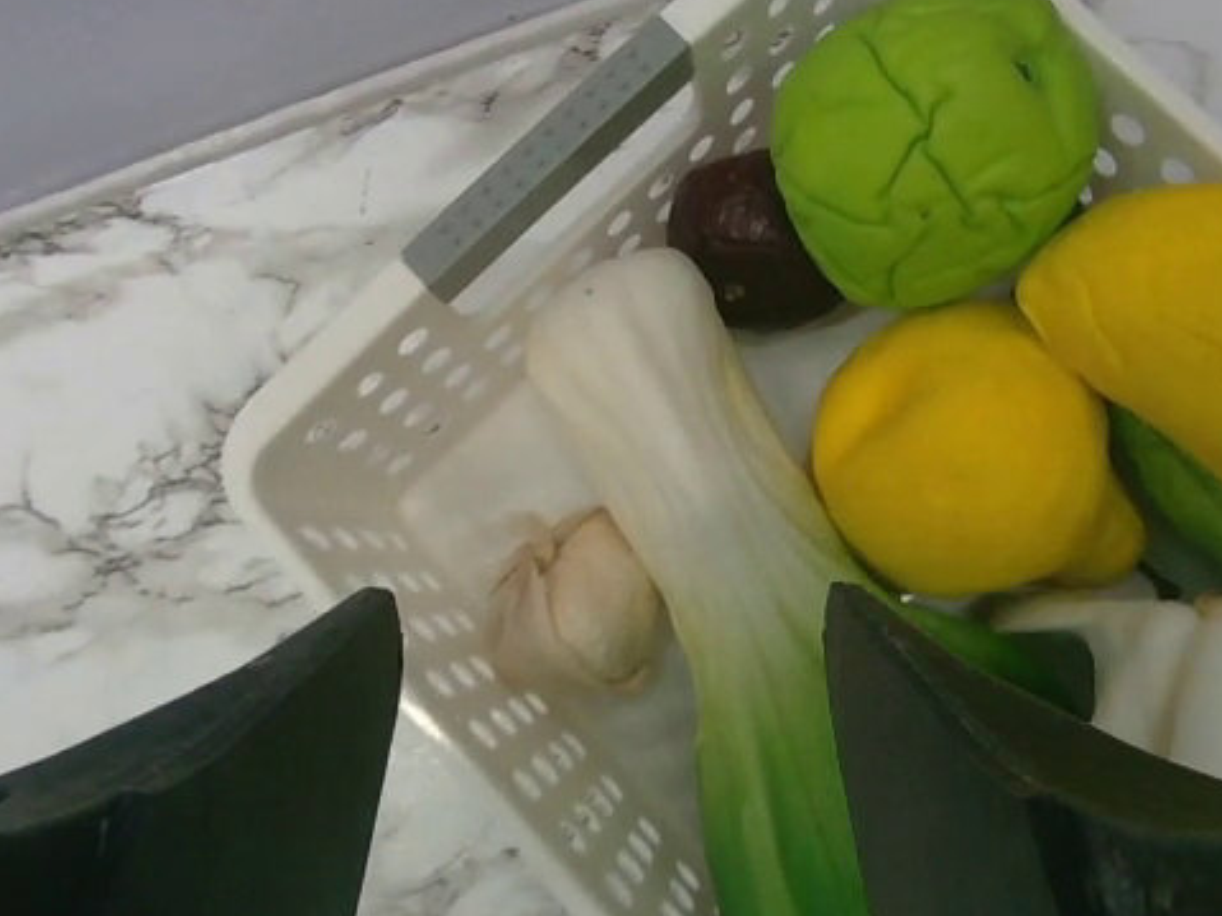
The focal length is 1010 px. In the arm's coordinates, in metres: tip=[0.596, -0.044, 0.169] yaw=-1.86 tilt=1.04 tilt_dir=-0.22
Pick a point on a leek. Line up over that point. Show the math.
Leek: at (695, 521)
Going straight down, the gripper lands at: (667, 621)
Error right in the picture ≈ 0.008 m
Error up in the picture ≈ 0.023 m
Picture right, in the arm's axes = (cos(yaw), sin(yaw)) = (cos(-1.86), sin(-1.86)) = (-0.285, -0.958)
Picture up, in the arm's axes = (-sin(yaw), cos(yaw)) = (0.958, -0.285)
Move = error right × picture right + error up × picture up = 0.008 × (-0.285, -0.958) + 0.023 × (0.958, -0.285) = (0.020, -0.014) m
Goal = tip + move = (0.596, -0.044) + (0.020, -0.014) = (0.616, -0.058) m
Length of the move = √(0.020² + (-0.014)²) = 0.024 m
Already lined up (within 0.02 m)? 0.024 ≥ 0.02, so no
